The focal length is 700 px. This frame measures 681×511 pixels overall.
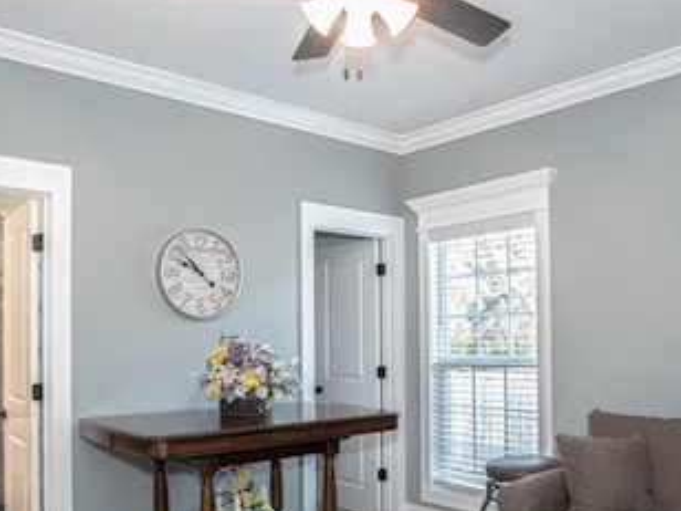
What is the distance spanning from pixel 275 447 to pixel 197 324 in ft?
3.22

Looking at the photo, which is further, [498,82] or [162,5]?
[498,82]

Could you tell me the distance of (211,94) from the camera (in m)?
4.13

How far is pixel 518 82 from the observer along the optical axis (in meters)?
4.00

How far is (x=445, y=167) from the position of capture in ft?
15.7

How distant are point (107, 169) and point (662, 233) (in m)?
2.91

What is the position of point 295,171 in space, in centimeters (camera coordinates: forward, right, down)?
(451, -28, -51)

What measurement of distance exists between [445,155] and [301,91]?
1155 millimetres

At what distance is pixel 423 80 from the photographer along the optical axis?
156 inches

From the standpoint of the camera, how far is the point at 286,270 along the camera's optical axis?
172 inches

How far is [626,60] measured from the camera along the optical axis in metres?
3.69

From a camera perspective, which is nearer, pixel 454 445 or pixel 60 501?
pixel 60 501

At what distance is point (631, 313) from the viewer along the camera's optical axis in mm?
3664

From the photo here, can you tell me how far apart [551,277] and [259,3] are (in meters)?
2.18

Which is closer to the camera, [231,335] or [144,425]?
[144,425]

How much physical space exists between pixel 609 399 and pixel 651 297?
1.97 feet

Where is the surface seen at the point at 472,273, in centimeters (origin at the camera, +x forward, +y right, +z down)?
(454, 87, 13)

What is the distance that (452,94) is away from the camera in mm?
4171

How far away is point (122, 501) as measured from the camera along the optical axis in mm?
3590

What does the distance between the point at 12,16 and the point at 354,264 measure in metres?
2.71

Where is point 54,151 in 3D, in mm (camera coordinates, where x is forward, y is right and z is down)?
(3613, -1405, -494)
